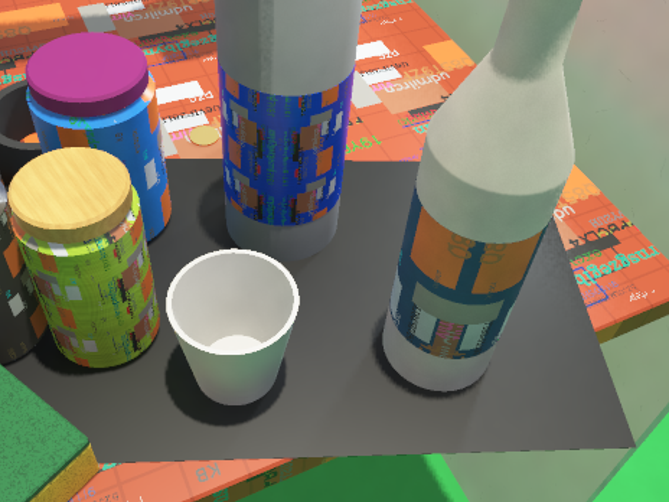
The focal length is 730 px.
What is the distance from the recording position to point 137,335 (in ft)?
1.54

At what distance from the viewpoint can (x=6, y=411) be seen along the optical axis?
414 millimetres

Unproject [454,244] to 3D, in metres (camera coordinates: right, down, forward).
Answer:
(0.063, -0.003, 0.384)

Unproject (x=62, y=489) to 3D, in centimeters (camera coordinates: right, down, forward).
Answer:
(-15.1, 13.3, 41.1)

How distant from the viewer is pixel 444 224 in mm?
379

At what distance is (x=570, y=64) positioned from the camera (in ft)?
2.43

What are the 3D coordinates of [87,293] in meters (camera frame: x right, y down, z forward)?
(-0.140, 0.024, 0.417)

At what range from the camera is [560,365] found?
20.06 inches

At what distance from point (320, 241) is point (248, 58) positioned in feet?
0.57

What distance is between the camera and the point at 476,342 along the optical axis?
44.8 cm

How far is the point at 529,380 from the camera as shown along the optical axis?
500 millimetres

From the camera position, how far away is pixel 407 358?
477 mm

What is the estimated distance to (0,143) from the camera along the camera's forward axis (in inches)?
21.39
